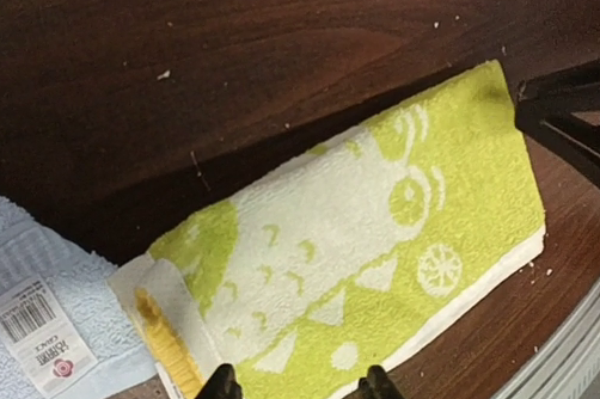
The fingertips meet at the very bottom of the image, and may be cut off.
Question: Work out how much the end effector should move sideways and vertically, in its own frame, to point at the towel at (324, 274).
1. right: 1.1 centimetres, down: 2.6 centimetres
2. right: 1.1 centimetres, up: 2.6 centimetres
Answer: 1. right: 1.1 centimetres, down: 2.6 centimetres

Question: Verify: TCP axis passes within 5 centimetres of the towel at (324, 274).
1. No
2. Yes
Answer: 2. Yes

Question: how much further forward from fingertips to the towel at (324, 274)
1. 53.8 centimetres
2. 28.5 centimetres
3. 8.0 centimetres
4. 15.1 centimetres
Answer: 3. 8.0 centimetres

